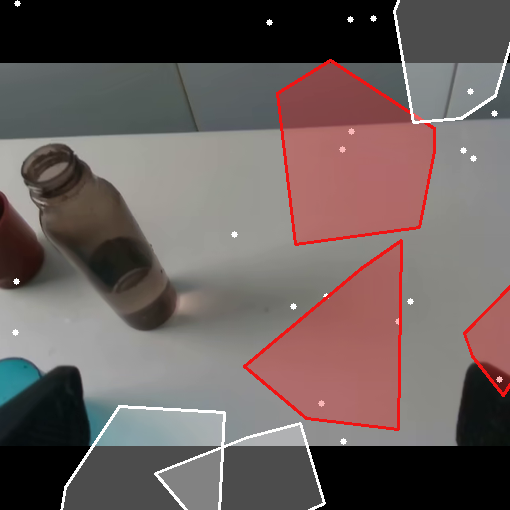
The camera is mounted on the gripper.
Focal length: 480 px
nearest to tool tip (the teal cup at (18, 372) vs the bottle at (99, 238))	The bottle
